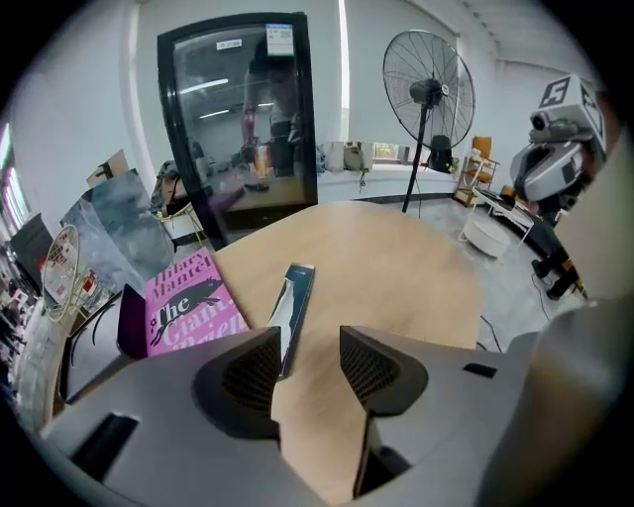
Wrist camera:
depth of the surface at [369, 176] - 126.1 cm
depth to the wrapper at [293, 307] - 18.9 cm
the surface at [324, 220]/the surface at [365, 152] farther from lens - The surface at [365, 152]
